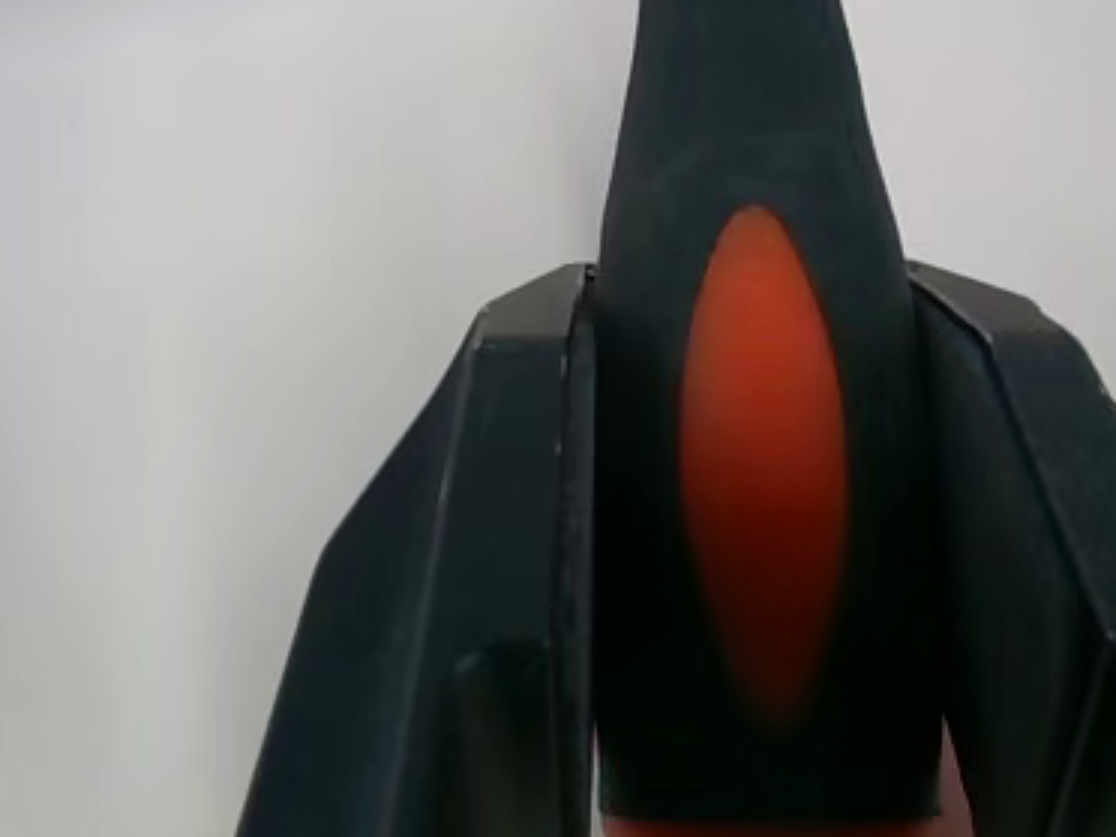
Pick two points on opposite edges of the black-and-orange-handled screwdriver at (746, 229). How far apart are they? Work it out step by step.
True size ≈ 2.1 cm
Opposite edges: (604, 229), (895, 229)
Size in pixels = 895 - 604 = 291 px
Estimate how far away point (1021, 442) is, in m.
0.066
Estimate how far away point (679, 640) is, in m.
0.074
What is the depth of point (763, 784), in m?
0.073
